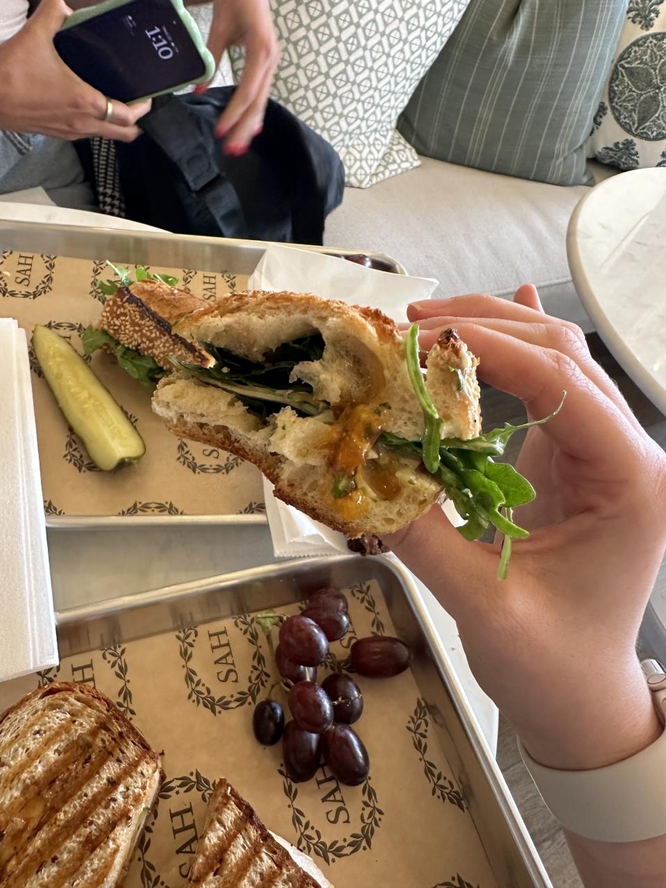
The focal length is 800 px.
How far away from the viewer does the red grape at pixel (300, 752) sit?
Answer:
approx. 31.1cm
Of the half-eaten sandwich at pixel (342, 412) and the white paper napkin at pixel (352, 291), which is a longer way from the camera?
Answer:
the white paper napkin
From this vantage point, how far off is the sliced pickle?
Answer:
approx. 37.0cm
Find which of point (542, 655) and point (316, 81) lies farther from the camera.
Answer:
point (316, 81)
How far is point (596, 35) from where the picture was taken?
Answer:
approx. 63.6cm
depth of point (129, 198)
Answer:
approx. 49.2cm
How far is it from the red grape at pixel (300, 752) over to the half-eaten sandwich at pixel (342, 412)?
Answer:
approx. 13.7cm
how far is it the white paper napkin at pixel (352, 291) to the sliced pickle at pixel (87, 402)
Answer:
approx. 15.9cm
